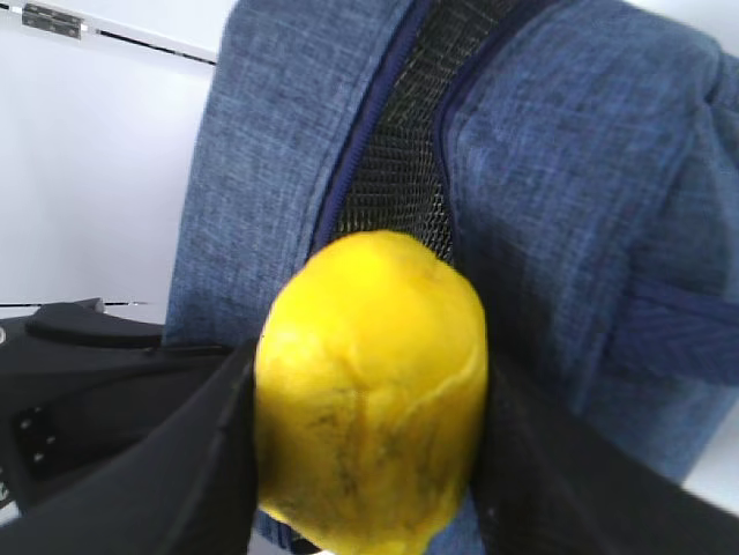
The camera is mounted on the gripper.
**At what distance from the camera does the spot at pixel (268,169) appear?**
13 cm.

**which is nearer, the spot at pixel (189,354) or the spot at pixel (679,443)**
The spot at pixel (679,443).

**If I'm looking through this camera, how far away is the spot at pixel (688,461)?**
12 cm.

